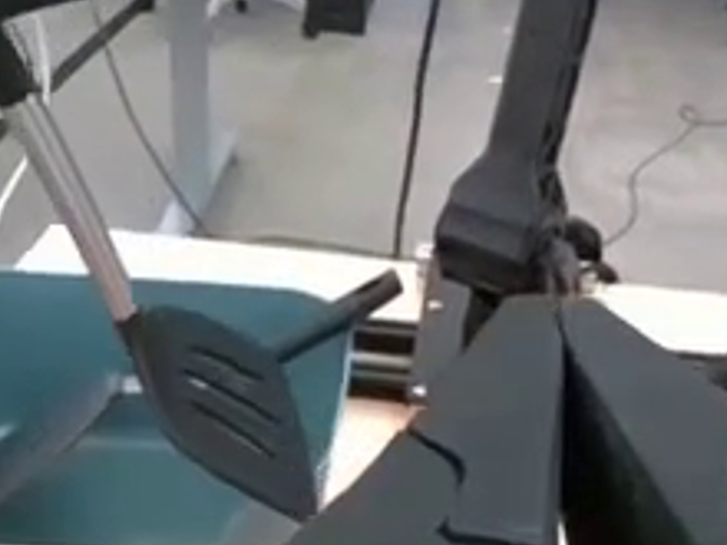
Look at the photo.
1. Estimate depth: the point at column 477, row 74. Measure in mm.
~3536 millimetres
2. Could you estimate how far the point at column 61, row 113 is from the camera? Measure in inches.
~122.4 inches
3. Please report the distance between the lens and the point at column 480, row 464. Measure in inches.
~2.8 inches
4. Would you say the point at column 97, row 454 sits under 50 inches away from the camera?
yes
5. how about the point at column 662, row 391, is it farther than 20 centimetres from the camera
no
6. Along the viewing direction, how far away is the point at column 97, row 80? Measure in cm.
~328.7 centimetres
